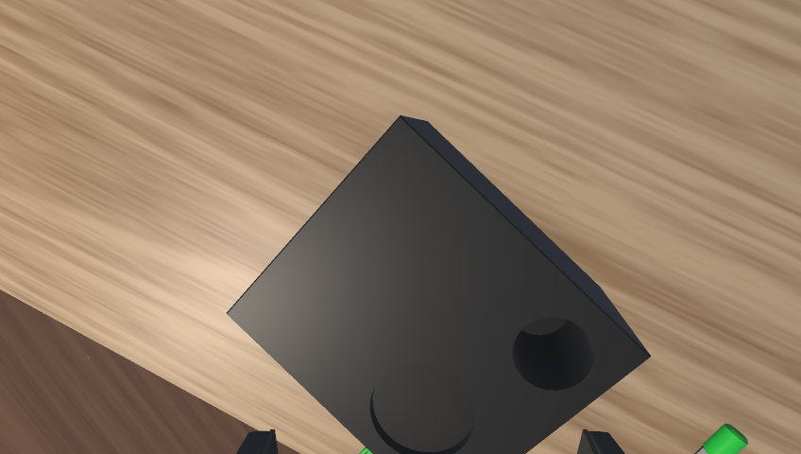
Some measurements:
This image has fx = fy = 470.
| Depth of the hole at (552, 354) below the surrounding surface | 41 millimeters |
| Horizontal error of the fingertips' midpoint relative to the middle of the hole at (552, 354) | 39 millimeters |
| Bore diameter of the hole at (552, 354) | 24 millimeters |
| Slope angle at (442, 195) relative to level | 0 deg |
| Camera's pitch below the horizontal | 75 deg |
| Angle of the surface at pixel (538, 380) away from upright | 0 deg |
